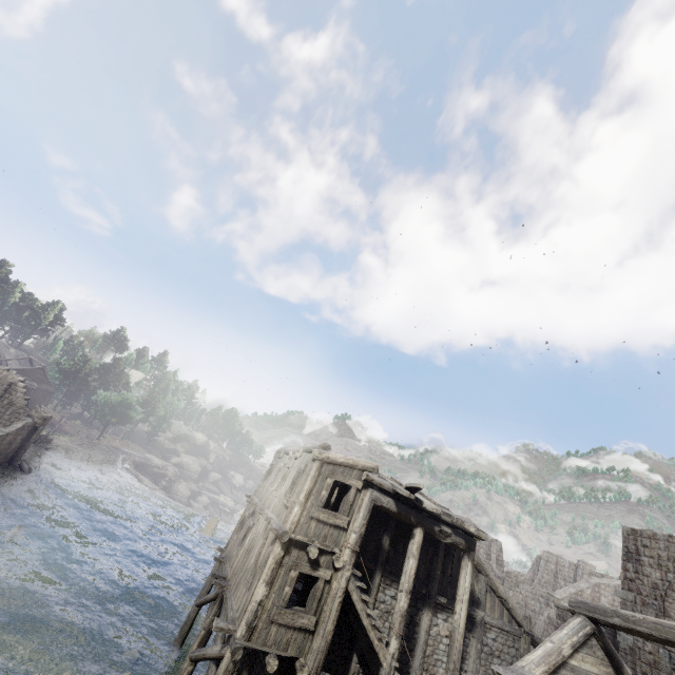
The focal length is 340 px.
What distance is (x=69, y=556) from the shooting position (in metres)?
21.5

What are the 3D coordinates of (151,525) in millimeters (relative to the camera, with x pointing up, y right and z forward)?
(-19942, -19718, 35750)

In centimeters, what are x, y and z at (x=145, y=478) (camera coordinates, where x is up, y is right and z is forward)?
(-2441, -3336, 5850)

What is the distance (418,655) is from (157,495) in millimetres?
51403

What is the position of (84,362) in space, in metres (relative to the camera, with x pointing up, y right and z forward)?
(-5.56, -56.65, 75.69)

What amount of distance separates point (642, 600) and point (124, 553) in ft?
105

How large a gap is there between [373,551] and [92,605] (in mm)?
15671

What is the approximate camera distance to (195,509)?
54.8 metres

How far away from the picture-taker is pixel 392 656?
33.8 ft

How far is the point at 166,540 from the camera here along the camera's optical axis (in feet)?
108

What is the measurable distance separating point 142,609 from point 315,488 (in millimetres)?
16469

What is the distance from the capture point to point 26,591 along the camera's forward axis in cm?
1627

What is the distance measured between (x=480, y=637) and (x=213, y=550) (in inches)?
1242

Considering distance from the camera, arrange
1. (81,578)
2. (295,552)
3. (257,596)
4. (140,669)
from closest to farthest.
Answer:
(257,596) < (295,552) < (140,669) < (81,578)

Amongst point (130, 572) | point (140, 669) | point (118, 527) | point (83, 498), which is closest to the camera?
point (140, 669)

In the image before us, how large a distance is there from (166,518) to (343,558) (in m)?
38.4

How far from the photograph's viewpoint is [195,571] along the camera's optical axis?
28141 millimetres

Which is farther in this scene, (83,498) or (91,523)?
(83,498)

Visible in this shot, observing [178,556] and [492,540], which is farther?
[492,540]

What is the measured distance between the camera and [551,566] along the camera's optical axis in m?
42.5

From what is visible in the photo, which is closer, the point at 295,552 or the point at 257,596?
the point at 257,596

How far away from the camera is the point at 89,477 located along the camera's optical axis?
41.8 m

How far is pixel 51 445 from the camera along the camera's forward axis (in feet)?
146
